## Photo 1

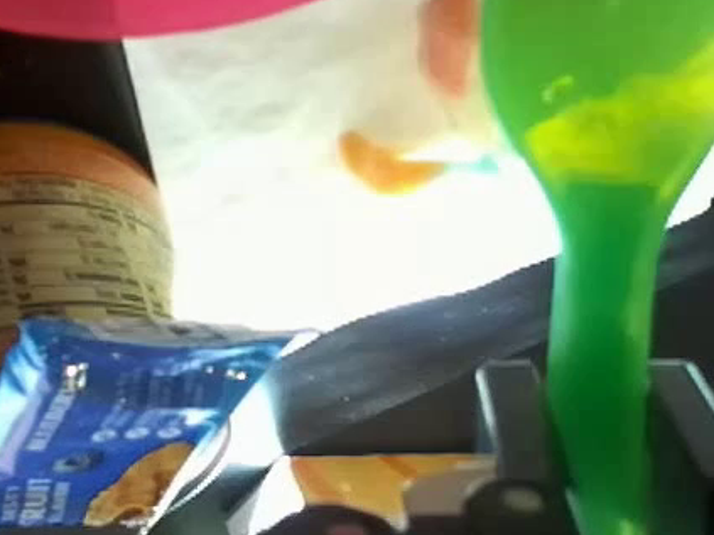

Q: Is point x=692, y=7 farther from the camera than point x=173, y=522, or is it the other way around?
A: Point x=173, y=522
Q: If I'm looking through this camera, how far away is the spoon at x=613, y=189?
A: ~14.2cm
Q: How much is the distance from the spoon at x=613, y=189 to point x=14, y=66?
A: ~14.2cm
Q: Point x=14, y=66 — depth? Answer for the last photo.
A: ~24.2cm
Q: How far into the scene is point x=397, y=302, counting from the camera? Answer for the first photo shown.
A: ~36.0cm
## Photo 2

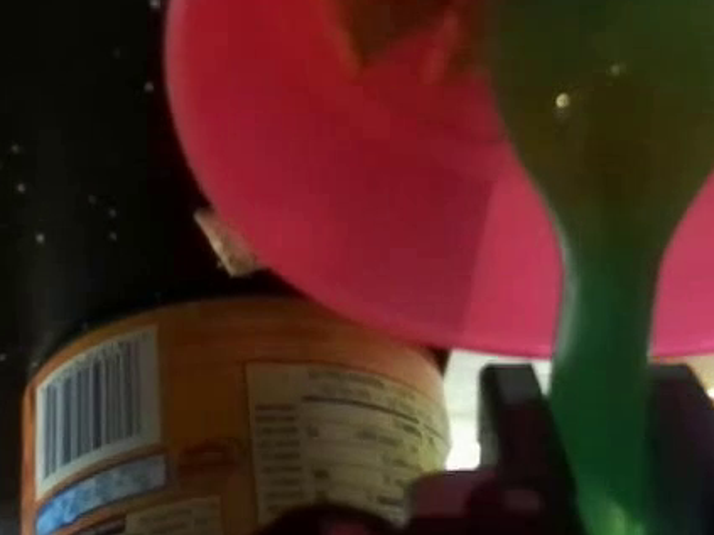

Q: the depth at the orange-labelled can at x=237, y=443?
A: ~20.4cm
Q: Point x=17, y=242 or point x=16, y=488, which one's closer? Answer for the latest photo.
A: Point x=17, y=242
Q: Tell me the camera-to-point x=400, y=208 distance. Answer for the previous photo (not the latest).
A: ~31.7cm
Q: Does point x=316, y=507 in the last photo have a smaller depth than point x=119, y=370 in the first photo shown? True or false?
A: True
